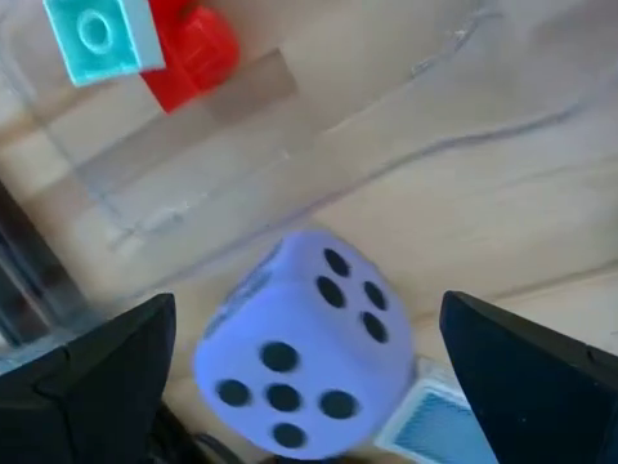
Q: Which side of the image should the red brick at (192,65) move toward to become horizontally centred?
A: right
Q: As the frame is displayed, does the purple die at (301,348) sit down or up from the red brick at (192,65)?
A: down
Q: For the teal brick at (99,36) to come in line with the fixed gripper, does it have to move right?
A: yes
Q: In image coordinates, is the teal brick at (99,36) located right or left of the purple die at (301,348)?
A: left
